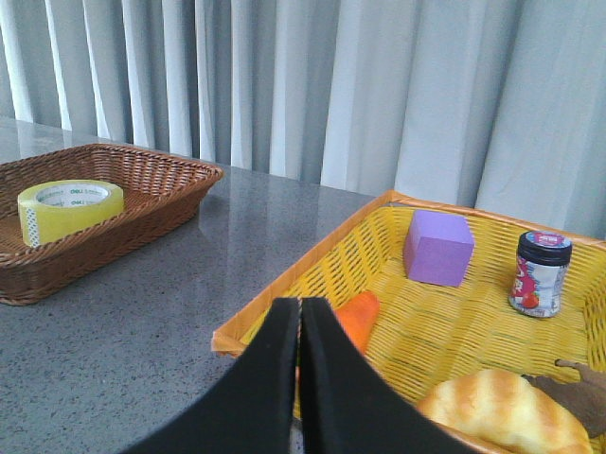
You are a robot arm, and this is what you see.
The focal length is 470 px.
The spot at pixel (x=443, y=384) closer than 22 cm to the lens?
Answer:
no
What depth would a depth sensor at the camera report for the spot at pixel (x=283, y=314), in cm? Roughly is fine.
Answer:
10 cm
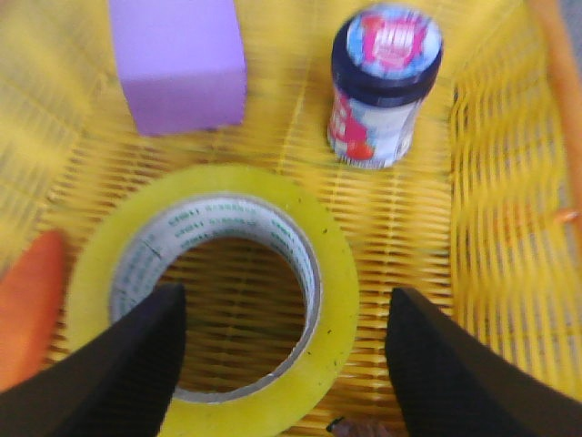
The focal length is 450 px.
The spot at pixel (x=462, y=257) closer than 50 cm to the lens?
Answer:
yes
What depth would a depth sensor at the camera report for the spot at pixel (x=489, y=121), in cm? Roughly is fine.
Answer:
25 cm
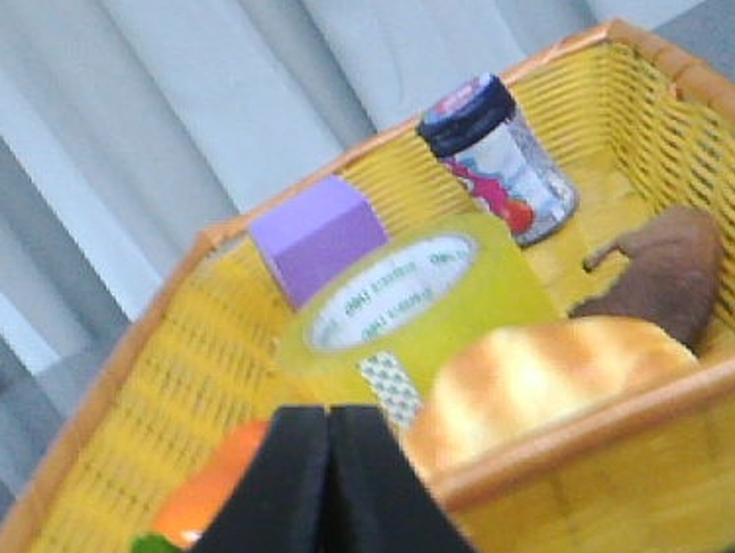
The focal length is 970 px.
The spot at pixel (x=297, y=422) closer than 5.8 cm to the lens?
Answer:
no
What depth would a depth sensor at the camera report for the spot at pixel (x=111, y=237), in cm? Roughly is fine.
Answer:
79 cm
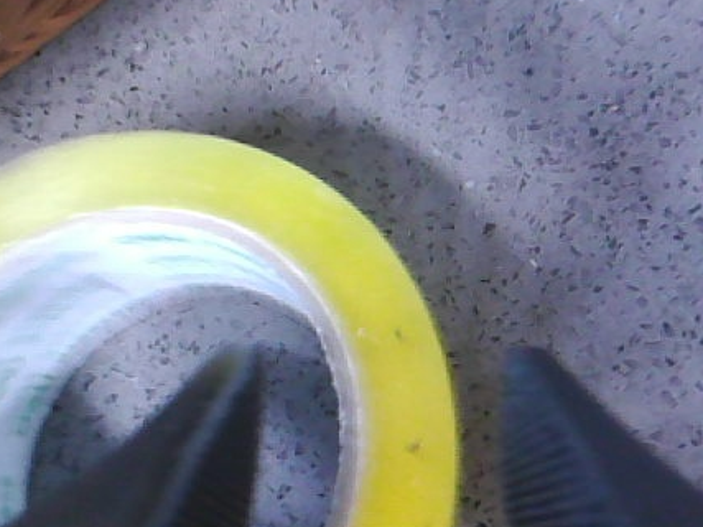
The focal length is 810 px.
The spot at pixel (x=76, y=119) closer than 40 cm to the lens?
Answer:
yes
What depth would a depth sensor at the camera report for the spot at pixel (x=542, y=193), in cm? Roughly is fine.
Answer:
20 cm
